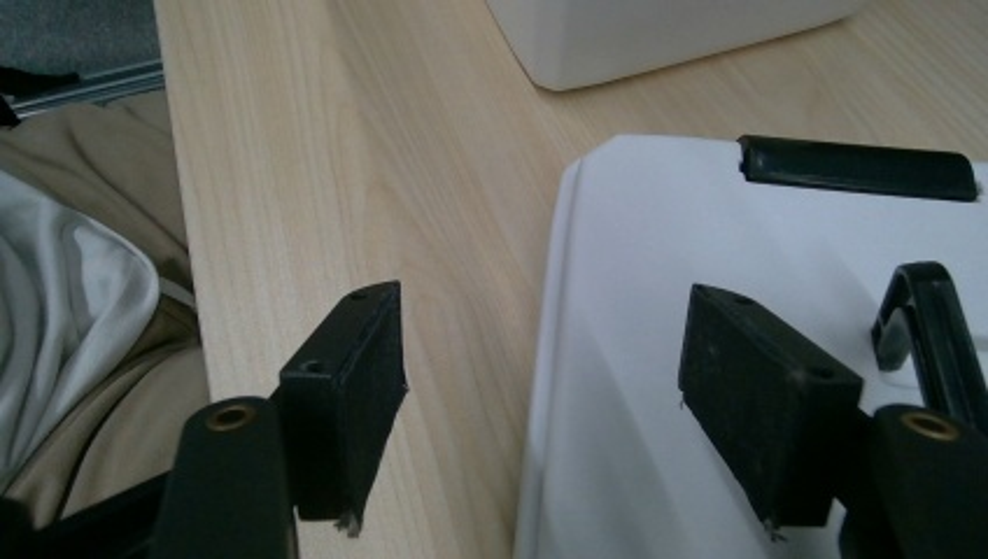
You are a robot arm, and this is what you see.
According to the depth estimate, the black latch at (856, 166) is 6.2 in from the camera.
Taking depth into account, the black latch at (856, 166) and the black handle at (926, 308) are 3.5 in apart.
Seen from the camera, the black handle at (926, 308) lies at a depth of 3.5 in.
